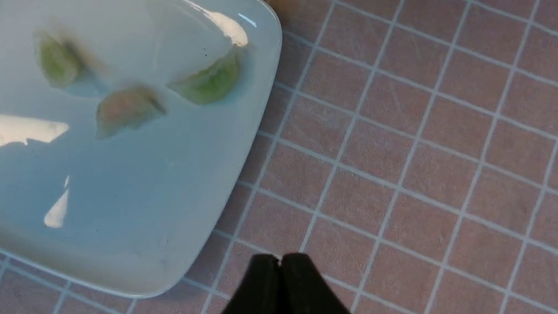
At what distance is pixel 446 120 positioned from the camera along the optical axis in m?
0.375

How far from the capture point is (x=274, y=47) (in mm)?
357

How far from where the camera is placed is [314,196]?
0.363 m

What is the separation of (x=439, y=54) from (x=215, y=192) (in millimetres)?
198

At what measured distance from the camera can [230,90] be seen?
37.0cm

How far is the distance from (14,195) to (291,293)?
1.059ft

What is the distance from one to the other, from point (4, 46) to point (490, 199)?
376 millimetres

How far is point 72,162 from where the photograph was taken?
0.359m

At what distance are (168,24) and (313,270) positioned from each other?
1.030ft

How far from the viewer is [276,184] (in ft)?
1.193

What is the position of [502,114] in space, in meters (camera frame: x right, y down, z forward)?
(0.165, -0.031, 0.377)

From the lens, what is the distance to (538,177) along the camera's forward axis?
1.212ft

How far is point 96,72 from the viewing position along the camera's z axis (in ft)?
1.216

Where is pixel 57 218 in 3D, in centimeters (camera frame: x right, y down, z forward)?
(-15.8, 4.4, 35.2)

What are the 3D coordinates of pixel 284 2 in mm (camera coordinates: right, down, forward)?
(4, -120, 389)

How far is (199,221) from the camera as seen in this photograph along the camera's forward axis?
1.139 ft

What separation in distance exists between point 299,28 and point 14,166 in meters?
0.234

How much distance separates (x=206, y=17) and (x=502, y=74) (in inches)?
8.92
